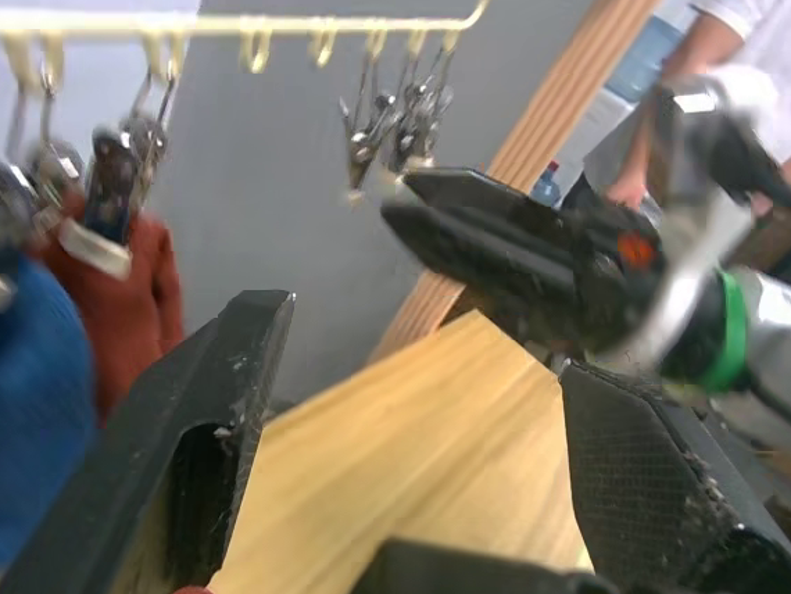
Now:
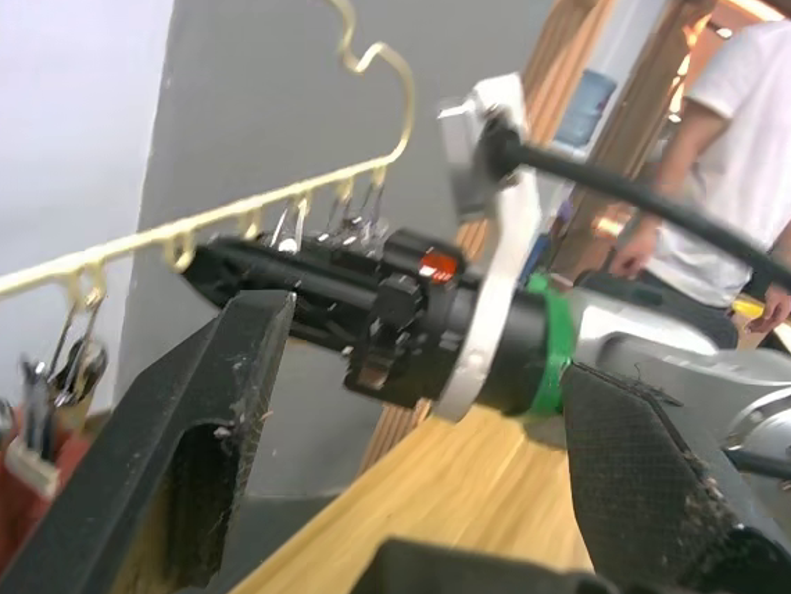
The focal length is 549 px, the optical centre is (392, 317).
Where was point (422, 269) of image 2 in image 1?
moved
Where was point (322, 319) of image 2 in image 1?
moved
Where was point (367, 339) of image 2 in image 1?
moved
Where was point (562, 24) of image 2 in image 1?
out of view
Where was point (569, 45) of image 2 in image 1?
out of view
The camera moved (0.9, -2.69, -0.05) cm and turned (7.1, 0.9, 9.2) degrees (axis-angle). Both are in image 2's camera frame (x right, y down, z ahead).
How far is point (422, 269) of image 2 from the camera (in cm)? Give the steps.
Same point in image 1: it moved, so can't triangulate
Estimated depth ≈ 18.9 cm
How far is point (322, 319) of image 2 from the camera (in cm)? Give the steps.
Same point in image 1: it moved, so can't triangulate
Estimated depth ≈ 18.8 cm
